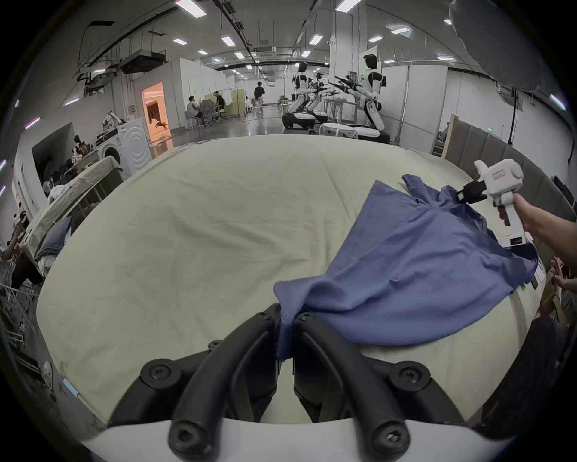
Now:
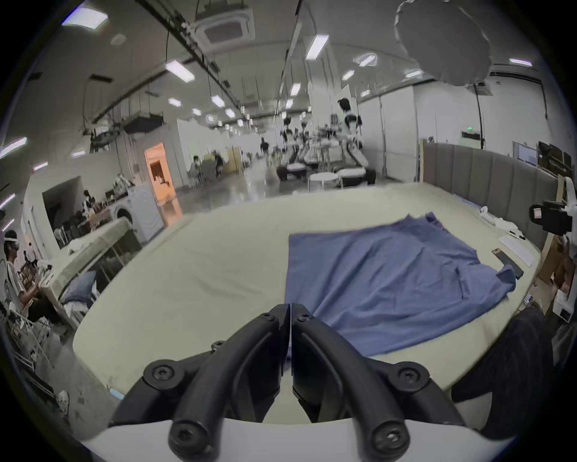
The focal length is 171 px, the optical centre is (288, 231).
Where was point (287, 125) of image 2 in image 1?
[301, 72]
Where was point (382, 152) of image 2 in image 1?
[399, 122]
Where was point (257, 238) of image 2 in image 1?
[264, 169]
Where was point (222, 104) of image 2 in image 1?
[232, 44]
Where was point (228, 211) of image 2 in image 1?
[226, 142]
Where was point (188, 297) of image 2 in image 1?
[155, 244]
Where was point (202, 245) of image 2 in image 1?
[188, 174]
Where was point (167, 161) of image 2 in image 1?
[165, 101]
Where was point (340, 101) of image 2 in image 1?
[366, 57]
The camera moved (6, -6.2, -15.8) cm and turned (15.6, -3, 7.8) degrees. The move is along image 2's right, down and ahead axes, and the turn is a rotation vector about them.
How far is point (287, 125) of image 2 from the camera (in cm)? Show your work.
Same point in image 1: (301, 72)
Lens distortion: too large to triangulate
Estimated depth ≈ 347.8 cm
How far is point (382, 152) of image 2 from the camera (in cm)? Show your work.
Same point in image 1: (399, 122)
Lens distortion: too large to triangulate
Estimated depth ≈ 310.3 cm
